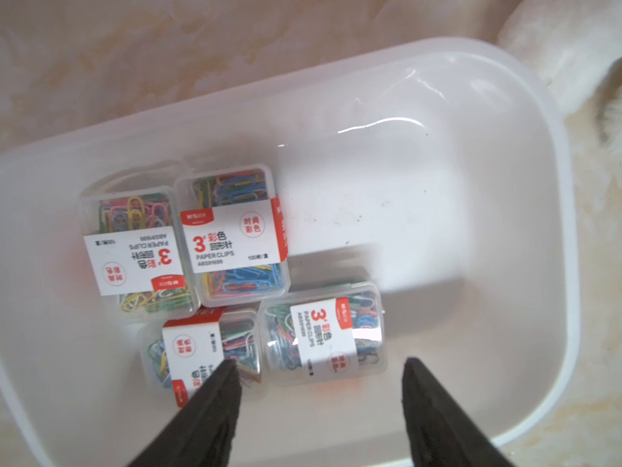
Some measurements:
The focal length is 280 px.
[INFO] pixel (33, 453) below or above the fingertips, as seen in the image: Below
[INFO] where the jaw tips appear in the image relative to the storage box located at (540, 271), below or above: Below
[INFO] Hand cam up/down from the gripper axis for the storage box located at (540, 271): Up
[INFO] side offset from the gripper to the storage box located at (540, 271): Right 10.1 cm
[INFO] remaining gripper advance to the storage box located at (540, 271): 4.0 cm
